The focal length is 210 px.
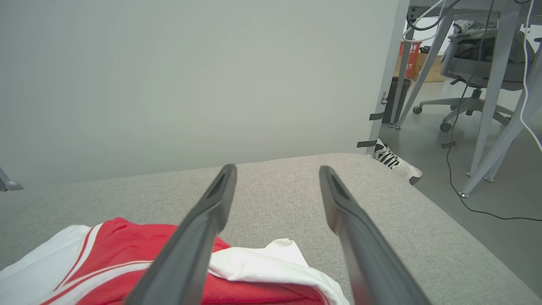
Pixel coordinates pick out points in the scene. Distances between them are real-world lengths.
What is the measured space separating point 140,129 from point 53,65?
0.225 m

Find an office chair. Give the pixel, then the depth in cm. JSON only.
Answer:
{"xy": [470, 64], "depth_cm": 114.6}

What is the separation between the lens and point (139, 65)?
0.465 metres

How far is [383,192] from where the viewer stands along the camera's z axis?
13.35 inches

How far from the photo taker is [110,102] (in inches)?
19.65

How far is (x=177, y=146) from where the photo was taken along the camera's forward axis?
572mm

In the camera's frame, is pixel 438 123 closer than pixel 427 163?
No

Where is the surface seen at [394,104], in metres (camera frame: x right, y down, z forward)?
(0.852, -0.320, 1.413)

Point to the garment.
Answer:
(126, 245)

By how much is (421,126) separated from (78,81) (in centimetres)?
180.2

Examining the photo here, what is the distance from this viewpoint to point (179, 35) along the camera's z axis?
1.458 ft

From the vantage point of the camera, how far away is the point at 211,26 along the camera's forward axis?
17.34 inches

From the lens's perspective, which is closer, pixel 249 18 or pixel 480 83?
pixel 249 18

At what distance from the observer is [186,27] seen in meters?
0.438

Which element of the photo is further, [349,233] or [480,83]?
[480,83]

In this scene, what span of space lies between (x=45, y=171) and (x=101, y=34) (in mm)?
445

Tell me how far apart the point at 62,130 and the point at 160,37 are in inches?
14.47

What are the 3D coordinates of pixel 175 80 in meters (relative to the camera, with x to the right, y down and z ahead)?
(-0.220, -0.167, 0.488)

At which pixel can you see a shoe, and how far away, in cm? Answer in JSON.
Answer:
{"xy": [396, 163], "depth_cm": 73.1}

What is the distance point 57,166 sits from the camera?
1.871 feet
